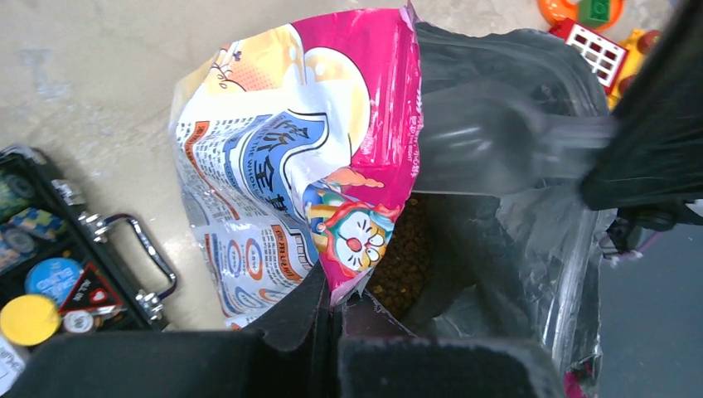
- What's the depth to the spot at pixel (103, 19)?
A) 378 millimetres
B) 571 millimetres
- A)
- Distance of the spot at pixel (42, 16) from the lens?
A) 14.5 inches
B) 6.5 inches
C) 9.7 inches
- A)
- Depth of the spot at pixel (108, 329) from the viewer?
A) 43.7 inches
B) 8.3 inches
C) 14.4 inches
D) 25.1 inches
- C)
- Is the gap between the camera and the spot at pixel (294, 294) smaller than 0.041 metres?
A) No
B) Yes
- A)
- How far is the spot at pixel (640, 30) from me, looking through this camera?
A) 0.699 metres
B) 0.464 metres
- B)
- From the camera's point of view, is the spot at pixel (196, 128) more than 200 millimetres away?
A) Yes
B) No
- B)
